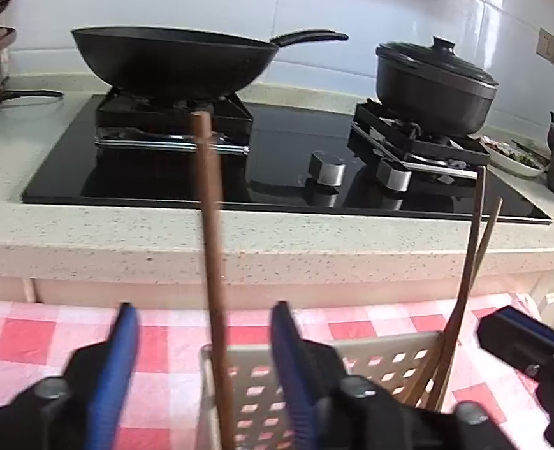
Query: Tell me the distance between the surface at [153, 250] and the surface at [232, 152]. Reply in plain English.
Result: Around 24.6 centimetres, point to point.
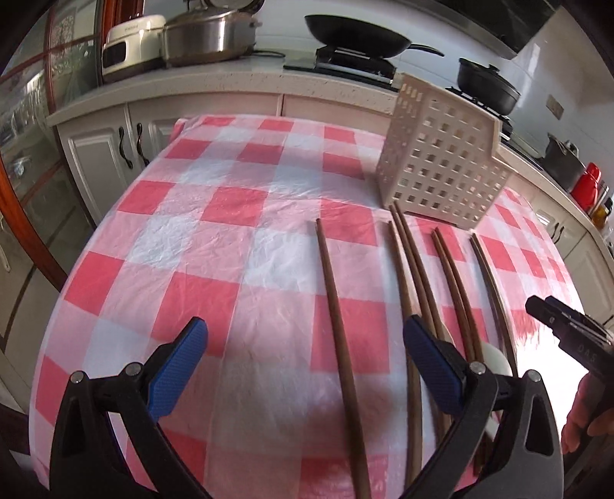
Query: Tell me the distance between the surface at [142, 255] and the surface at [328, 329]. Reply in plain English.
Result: Around 16.7 centimetres, point to point.
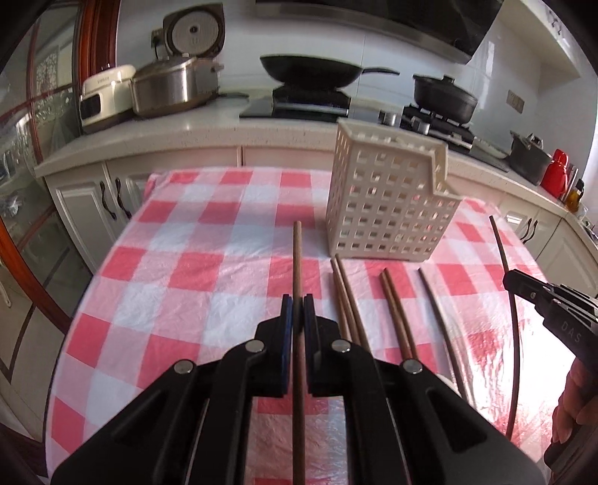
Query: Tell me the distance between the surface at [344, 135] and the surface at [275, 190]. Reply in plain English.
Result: Around 20.2 centimetres, point to point.
